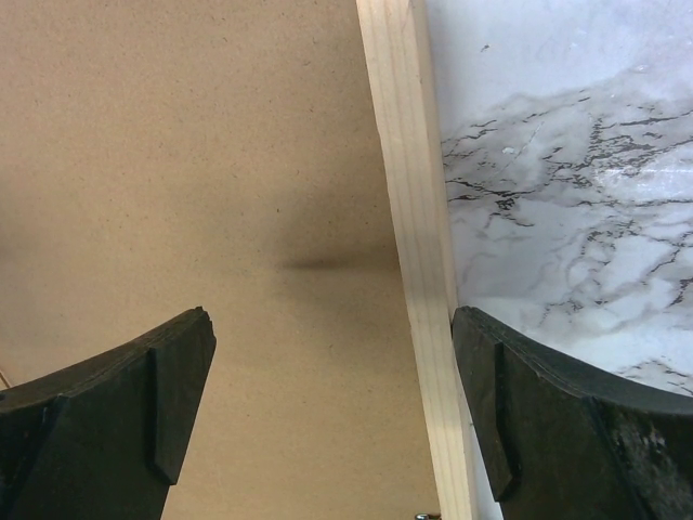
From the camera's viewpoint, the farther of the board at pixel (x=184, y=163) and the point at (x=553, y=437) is the board at pixel (x=184, y=163).
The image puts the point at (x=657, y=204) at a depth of 13.0 cm.
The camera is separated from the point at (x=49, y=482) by 6.8 cm.
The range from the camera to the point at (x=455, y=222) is 15.4 cm.
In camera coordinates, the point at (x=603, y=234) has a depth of 13.9 cm.
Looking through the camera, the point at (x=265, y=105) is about 15.4 cm away.
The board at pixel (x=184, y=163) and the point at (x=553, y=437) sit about 16.1 cm from each other.
